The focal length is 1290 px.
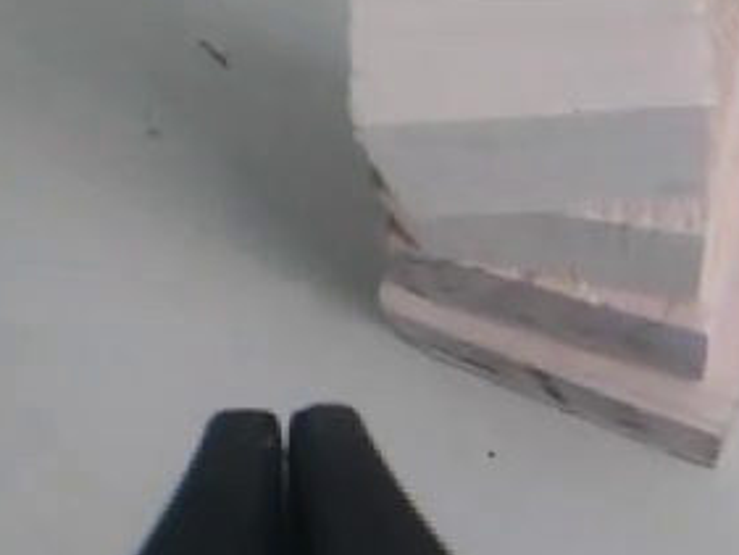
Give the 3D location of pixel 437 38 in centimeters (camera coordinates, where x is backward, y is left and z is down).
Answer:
(-15.0, -0.8, -2.8)

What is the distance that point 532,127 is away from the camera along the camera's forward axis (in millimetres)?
150

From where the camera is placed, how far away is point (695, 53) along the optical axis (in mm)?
144

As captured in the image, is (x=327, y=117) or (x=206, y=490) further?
(x=327, y=117)

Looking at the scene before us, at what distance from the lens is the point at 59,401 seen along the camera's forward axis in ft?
1.297

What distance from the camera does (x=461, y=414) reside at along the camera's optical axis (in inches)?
14.55

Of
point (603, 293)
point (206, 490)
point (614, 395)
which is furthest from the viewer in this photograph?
point (614, 395)

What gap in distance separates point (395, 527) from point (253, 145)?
1.021 feet

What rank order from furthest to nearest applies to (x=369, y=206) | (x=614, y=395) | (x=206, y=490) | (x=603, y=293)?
(x=369, y=206) > (x=614, y=395) > (x=603, y=293) > (x=206, y=490)

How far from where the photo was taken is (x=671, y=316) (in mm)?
227

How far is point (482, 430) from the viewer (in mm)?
368

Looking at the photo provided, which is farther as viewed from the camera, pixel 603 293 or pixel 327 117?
pixel 327 117

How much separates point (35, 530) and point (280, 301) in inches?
3.91

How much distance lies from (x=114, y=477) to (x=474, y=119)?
0.266 meters

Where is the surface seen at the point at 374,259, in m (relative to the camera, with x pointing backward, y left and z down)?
(-0.384, -0.002, -0.005)

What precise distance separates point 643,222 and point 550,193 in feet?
0.044

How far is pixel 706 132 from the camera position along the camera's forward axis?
0.496ft

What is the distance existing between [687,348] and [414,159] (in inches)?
3.85

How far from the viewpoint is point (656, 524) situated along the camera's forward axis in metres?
0.354

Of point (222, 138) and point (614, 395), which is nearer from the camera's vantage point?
point (614, 395)

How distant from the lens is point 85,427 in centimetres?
39.2

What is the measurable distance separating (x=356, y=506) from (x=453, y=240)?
125mm

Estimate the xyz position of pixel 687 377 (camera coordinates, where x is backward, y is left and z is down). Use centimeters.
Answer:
(-27.5, -6.4, 2.0)
